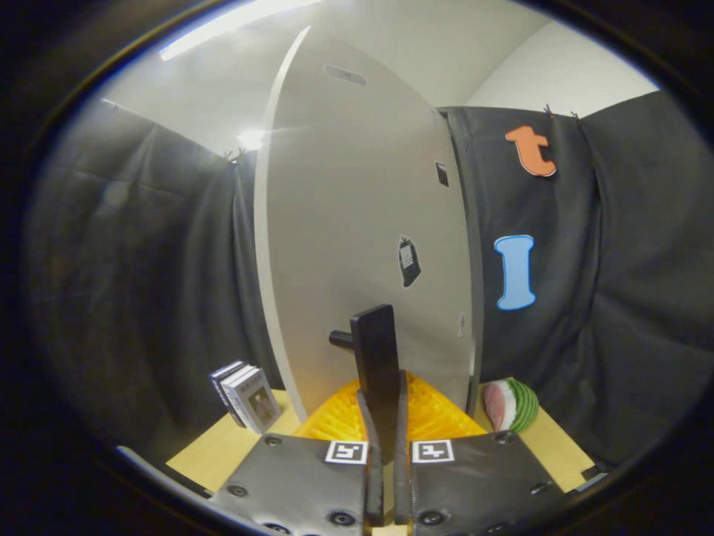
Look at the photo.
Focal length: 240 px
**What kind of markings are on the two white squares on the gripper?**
Black-and-white tag patterns

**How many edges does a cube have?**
A cube has 12 edges.

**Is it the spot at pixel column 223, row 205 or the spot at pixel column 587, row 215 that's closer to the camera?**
The spot at pixel column 587, row 215

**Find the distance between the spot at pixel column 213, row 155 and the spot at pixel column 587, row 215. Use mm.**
1564 mm

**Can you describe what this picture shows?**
A fisheye view shows a gripper in front of a tall grey panel with a black handle, with dark curtains, cut-out letters, books and a watermelon-like object around it.

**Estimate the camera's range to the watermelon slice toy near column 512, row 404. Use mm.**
429 mm

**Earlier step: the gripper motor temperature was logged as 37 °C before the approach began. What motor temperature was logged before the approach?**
37 °C

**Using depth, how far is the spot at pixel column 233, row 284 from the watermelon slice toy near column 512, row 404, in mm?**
1115 mm

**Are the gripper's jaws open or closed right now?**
Nearly closed

